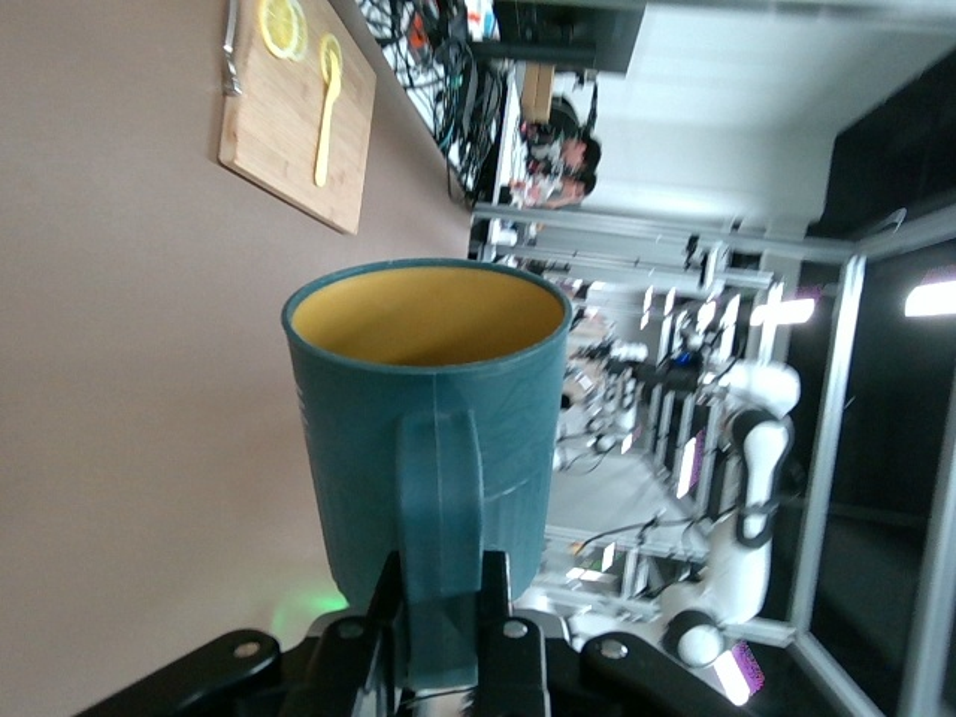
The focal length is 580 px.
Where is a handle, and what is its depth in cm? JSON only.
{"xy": [439, 462], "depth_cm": 12.1}
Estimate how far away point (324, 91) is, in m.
0.693
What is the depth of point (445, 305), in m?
0.196
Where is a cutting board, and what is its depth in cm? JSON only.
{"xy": [271, 123], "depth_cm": 59.1}
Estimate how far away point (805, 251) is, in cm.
176.1
